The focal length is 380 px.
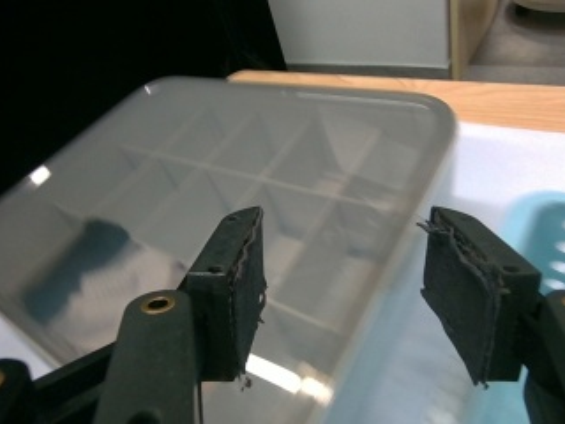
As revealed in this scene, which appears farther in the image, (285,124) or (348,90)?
(285,124)

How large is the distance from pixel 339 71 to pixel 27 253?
61.72 inches

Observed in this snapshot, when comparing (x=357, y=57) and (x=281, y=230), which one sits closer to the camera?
(x=281, y=230)

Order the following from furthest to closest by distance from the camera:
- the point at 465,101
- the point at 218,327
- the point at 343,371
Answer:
the point at 465,101 > the point at 343,371 > the point at 218,327

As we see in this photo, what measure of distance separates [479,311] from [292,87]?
10.68 inches

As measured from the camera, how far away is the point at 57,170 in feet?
1.154

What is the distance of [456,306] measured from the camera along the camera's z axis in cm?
8.0

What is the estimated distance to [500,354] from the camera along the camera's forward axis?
0.068 metres

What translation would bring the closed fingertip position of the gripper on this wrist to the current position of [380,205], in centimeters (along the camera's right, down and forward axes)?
(4.2, -1.2, 11.7)

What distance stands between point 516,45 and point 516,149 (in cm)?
143.0

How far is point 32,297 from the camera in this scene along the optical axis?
10.25 inches

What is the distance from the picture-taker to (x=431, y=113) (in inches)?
9.55

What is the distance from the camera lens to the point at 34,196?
33.9cm

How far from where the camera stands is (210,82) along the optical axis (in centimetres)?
36.7

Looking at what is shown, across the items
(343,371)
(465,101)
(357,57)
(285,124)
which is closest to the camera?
(343,371)

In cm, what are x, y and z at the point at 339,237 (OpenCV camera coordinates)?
(3.5, 1.5, 22.6)

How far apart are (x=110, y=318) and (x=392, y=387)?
16.4 cm

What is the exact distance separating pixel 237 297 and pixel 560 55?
5.391 ft

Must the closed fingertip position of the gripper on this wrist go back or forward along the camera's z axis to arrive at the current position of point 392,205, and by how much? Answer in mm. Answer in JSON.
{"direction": "forward", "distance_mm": 115}

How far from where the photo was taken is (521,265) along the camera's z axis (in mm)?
68

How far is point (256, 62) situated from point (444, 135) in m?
1.254

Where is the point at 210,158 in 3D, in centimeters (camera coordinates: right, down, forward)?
(-5.8, -4.4, 32.2)

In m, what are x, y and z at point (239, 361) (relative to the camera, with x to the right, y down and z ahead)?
(-0.008, 0.029, 0.075)

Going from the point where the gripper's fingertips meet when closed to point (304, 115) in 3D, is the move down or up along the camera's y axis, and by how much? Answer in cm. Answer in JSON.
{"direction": "up", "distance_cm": 8.8}

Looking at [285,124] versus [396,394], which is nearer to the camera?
[396,394]

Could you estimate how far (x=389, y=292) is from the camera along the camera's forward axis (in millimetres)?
176

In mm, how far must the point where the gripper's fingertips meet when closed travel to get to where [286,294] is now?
105
